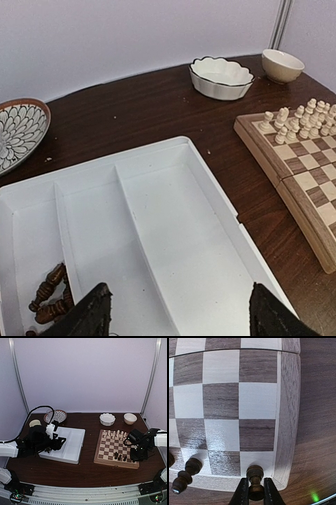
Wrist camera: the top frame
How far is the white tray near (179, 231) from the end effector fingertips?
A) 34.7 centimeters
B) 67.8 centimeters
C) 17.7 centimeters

C

